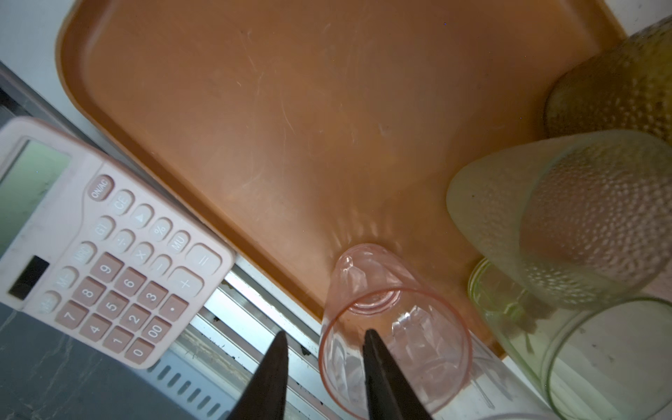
[request] distance gripper fingertips→the tray at 254,109, in meters? No need to be exact. Number only.
[reply] 0.14
[request] Is the tool tip left of the calculator at 109,247? Write 1 for yes and 0 for no.
[reply] 0
[request] Let me know the depth of the calculator at 109,247. I need it in meters. No need to be exact. Number only.
[reply] 0.16
